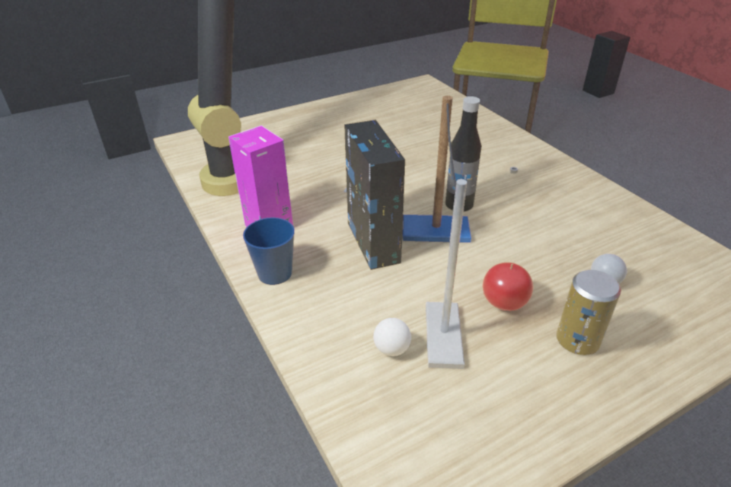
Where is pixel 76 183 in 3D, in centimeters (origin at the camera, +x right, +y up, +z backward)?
(-144.0, 30.2, -273.6)

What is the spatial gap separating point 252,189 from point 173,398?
1027 millimetres

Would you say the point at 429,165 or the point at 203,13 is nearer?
the point at 203,13

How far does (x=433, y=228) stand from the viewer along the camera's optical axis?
106.2 cm

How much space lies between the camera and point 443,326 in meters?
0.843

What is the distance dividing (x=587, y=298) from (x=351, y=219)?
46.5cm

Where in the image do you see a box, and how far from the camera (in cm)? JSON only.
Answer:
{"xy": [375, 192], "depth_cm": 88.9}

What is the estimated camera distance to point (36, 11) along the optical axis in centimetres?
313.1

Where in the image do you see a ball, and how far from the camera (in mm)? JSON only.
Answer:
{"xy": [611, 266], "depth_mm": 916}

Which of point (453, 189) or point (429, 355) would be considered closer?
point (429, 355)

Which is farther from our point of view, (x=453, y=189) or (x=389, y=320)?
(x=453, y=189)

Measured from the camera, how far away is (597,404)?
0.766m

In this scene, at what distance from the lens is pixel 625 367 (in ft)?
2.673

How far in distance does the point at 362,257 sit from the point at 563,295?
35.9 cm

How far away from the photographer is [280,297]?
93.9cm

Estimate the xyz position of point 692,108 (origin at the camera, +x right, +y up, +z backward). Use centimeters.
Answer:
(198.9, 82.2, -333.9)

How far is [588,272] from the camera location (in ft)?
2.618

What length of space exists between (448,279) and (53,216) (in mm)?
2327

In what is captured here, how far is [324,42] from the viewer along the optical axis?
406.4 cm
